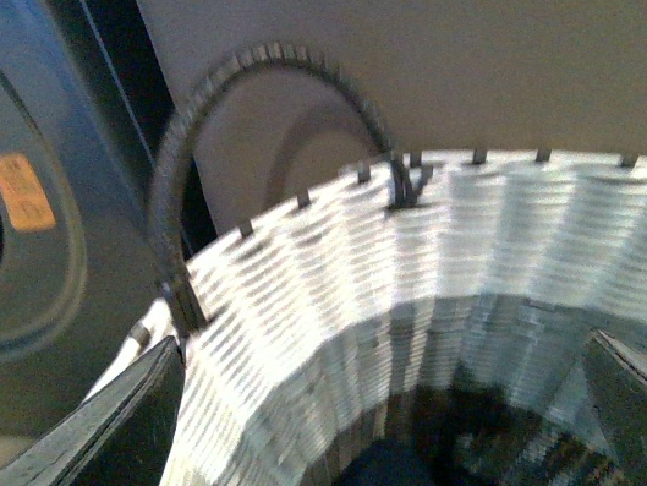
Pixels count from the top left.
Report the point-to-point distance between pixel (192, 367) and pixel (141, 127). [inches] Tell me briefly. ~6.1 in
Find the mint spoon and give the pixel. No mint spoon in view, so I can't say.
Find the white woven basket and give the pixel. (341, 291)
